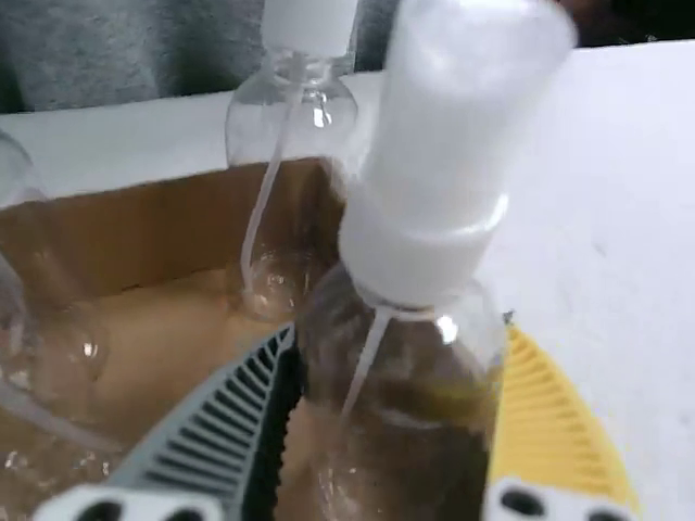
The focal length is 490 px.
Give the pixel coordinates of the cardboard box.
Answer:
(142, 232)

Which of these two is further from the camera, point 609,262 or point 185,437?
point 609,262

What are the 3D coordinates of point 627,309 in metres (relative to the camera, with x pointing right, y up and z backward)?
(0.139, -0.024, -0.248)

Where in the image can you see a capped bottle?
[419, 435]

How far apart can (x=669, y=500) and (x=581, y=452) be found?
0.152m

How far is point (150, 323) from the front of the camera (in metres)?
0.230

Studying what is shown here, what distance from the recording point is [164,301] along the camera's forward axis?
23.9 cm

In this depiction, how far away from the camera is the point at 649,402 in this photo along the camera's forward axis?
0.707ft

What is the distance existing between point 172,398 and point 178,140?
18.9cm

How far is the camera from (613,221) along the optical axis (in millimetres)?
293

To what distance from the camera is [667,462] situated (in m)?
0.200

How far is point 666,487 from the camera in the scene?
0.638 ft

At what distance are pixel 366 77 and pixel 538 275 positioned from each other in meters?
0.223

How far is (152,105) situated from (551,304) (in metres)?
0.297

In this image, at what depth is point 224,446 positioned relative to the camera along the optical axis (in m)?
0.087

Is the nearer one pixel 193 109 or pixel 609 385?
pixel 609 385

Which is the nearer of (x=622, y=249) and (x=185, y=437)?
(x=185, y=437)

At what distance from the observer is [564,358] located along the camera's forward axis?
0.750 ft

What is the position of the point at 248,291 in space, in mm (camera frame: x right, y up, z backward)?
(-51, -15, -243)
